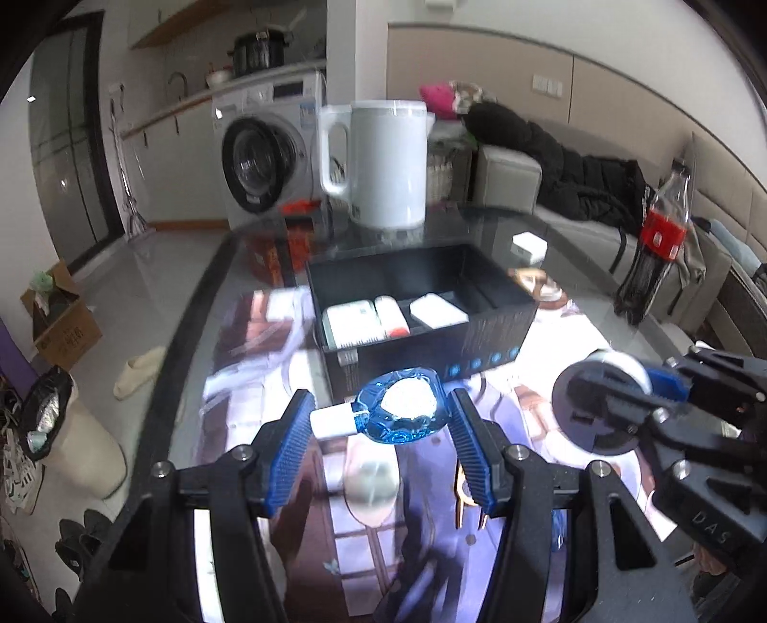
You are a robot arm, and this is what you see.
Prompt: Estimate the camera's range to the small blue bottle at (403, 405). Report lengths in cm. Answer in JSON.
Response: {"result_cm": 11}

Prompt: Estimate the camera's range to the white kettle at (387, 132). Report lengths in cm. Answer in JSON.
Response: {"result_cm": 40}

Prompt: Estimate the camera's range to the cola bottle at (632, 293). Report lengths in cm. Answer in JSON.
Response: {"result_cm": 30}

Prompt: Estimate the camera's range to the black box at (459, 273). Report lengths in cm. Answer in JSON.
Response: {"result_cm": 33}

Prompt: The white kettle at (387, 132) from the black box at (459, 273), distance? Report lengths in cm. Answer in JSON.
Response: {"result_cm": 27}

